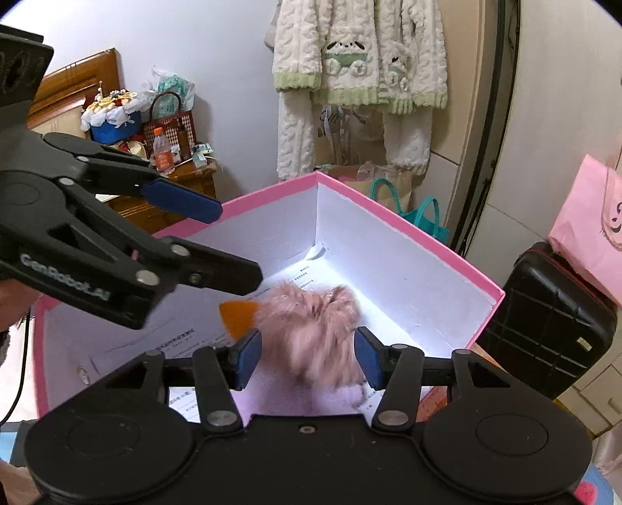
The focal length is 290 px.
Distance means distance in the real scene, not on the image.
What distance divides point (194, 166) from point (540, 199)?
1.12 meters

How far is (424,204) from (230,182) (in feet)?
3.27

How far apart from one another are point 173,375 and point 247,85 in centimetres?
137.2

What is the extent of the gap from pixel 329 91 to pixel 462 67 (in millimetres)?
497

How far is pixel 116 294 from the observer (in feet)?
0.24

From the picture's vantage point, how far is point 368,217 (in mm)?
246

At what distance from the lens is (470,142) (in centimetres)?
83.8

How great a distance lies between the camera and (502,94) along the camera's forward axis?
2.031ft

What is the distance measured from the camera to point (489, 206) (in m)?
0.77

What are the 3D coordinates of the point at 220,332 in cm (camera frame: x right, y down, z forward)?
(-8.3, 6.1, 26.7)

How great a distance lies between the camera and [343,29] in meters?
0.56

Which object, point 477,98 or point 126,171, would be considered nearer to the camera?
point 126,171

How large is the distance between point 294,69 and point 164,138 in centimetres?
52.9

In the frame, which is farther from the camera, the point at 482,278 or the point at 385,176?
the point at 385,176

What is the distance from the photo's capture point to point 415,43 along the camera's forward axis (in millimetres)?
643

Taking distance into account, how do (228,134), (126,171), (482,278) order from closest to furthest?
1. (126,171)
2. (482,278)
3. (228,134)

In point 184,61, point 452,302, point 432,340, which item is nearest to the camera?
point 452,302

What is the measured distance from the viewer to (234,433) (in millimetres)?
51

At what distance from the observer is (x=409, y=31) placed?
24.36 inches

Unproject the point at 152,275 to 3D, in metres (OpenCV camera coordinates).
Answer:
(-0.048, 0.002, 0.082)

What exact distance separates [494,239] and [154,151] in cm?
119.3

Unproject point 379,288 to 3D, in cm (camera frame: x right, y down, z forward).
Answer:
(7.0, 1.9, 27.3)

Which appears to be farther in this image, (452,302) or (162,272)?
(452,302)
